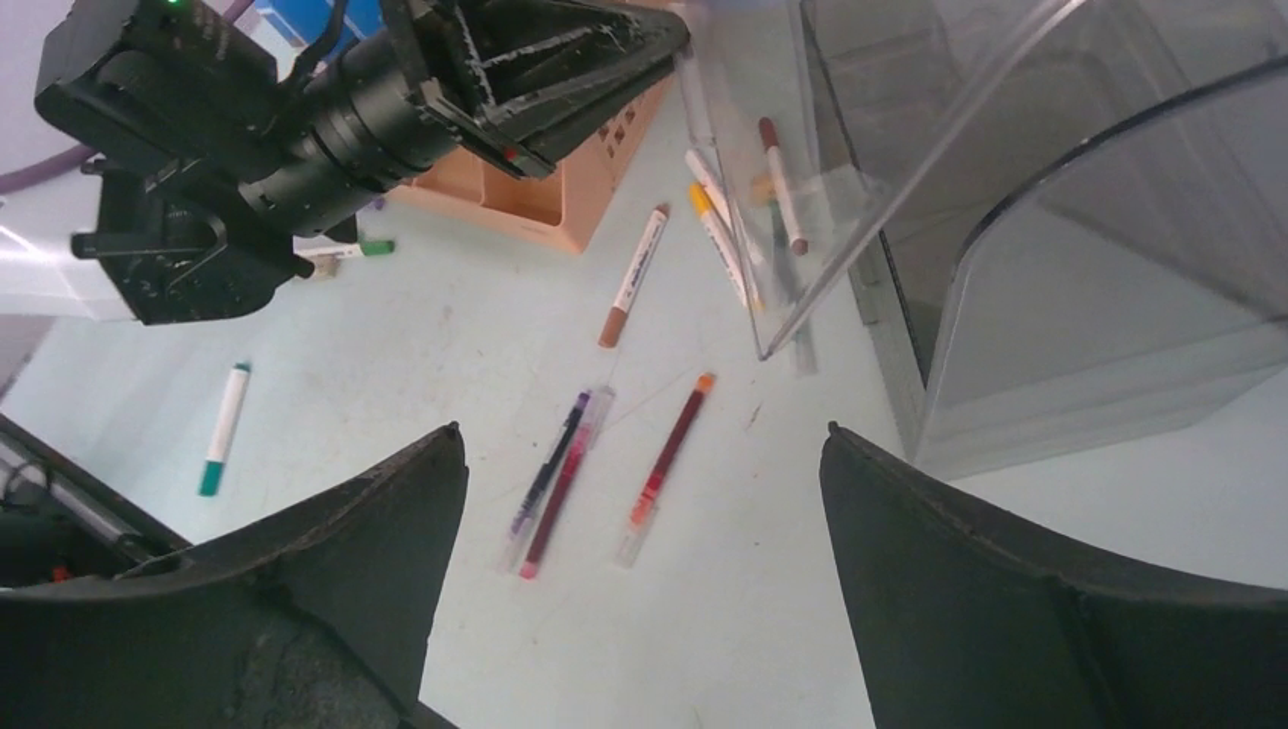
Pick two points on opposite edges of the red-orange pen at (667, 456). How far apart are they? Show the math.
Actual size ≈ 14.1 cm
Edge pixels: (620, 563), (705, 374)
Size in the image = √((705 − 620)² + (563 − 374)²) = 207 px
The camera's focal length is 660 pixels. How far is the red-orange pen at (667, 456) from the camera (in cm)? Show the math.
Depth = focal length × actual size ÷ size in the image = 660 × 14.1 ÷ 207 = 45.0 cm
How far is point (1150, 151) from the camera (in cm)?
13.0
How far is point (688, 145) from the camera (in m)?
0.548
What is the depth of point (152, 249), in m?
0.289
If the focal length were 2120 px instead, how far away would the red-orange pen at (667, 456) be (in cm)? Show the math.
Depth = focal length × actual size ÷ size in the image = 2120 × 14.1 ÷ 207 = 144.4 cm
